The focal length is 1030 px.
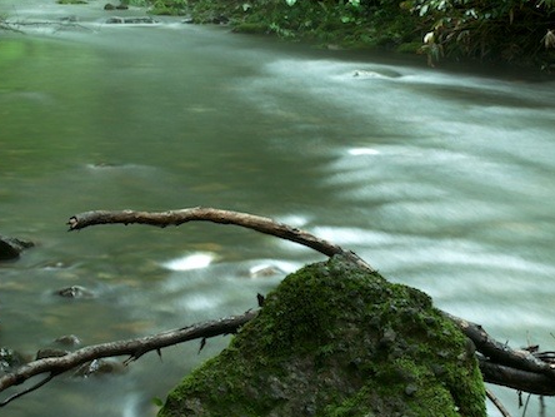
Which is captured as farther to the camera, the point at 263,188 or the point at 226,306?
the point at 263,188

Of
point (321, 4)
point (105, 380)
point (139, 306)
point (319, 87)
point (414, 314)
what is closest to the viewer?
point (414, 314)

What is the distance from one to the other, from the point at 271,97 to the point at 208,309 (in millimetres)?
6689

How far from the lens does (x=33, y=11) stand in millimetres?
22230

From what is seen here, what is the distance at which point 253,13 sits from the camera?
18595 mm

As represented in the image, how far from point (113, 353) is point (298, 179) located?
400 cm

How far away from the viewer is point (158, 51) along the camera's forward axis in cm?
1505

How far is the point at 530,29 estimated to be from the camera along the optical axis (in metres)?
12.6

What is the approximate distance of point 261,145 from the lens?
27.0 feet

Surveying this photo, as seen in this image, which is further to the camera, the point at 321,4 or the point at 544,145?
the point at 321,4

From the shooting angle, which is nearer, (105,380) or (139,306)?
(105,380)

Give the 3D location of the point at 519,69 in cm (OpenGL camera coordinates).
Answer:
(301, 173, -1259)

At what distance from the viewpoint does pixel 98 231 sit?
560 cm

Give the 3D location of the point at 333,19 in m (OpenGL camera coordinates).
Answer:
(0.88, 3.00, -16.31)

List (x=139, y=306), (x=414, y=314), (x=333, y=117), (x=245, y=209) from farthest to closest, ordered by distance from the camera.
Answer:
(x=333, y=117), (x=245, y=209), (x=139, y=306), (x=414, y=314)

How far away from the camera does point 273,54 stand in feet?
48.3

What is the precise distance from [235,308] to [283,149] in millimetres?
3802

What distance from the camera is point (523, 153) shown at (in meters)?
8.11

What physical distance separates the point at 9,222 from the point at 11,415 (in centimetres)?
241

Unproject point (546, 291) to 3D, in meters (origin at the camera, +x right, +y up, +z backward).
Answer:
(1.25, -0.38, -4.70)

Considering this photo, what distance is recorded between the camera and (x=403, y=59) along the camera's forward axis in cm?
1388

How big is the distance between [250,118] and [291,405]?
674 cm

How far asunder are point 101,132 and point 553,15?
6.23m
